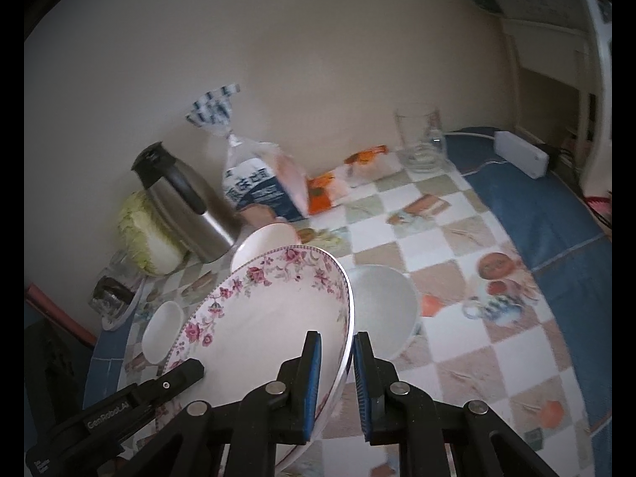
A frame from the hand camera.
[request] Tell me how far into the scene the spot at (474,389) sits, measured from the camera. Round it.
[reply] It's 18 cm away.
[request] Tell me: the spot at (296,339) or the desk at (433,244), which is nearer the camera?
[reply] The spot at (296,339) is nearer the lens.
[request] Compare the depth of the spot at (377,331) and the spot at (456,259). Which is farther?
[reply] the spot at (456,259)
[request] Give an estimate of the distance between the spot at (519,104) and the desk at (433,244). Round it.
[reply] My estimate is 45 cm.
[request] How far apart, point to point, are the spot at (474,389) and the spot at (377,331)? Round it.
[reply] Somewhere around 12 cm.
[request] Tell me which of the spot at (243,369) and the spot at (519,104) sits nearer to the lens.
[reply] It's the spot at (243,369).
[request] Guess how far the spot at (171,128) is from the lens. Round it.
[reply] Close to 48 cm.
